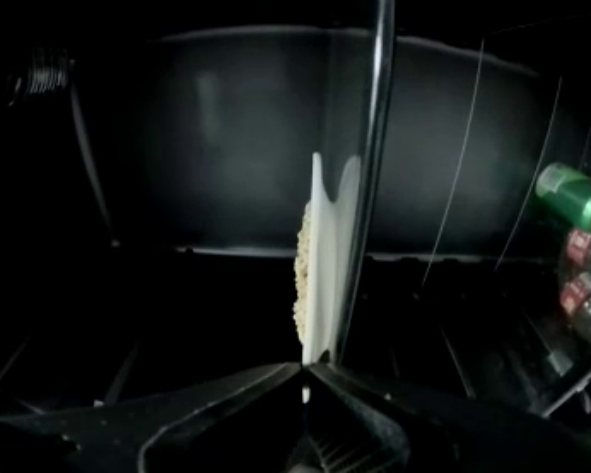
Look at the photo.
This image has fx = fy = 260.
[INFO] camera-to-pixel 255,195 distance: 321 mm
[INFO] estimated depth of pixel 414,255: 355 mm
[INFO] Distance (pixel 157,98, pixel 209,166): 103 mm
